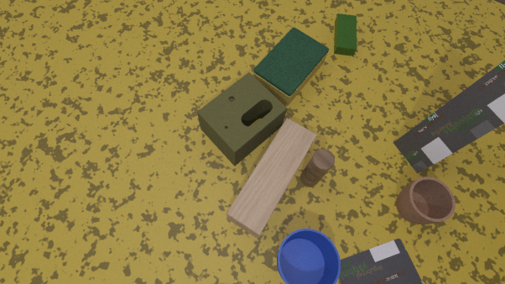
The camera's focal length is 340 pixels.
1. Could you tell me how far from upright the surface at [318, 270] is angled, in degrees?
89 degrees.
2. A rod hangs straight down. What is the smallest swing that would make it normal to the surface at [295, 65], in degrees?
0 degrees.
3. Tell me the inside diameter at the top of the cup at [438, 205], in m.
0.04 m.
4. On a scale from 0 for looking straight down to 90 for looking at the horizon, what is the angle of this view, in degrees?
21 degrees.
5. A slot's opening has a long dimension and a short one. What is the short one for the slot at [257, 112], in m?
0.02 m.
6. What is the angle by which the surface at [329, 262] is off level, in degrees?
84 degrees.
